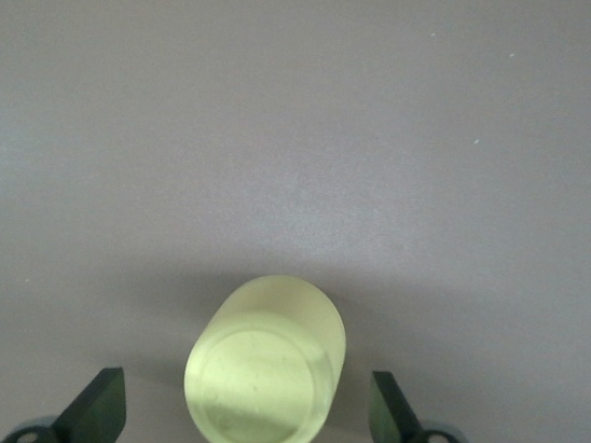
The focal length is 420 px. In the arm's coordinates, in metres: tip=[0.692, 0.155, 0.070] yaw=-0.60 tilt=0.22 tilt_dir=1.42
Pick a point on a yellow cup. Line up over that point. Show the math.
Yellow cup: at (262, 369)
Where the gripper would land: (251, 382)
Offset right in the picture ~ 0.007 m
Offset up in the picture ~ 0.008 m
Picture right, in the arm's axes = (cos(yaw), sin(yaw)) = (cos(-0.60), sin(-0.60)) = (0.825, -0.565)
Picture up, in the arm's axes = (-sin(yaw), cos(yaw)) = (0.565, 0.825)
Move = offset right * picture right + offset up * picture up = 0.007 * (0.825, -0.565) + 0.008 * (0.565, 0.825) = (0.010, 0.003) m
New position = tip + move = (0.692, 0.155) + (0.010, 0.003) = (0.702, 0.158) m
Distance to move = sqrt(0.010**2 + 0.003**2) = 0.010 m
Lined up before the move (within 0.02 m)? 0.010 < 0.02, so yes
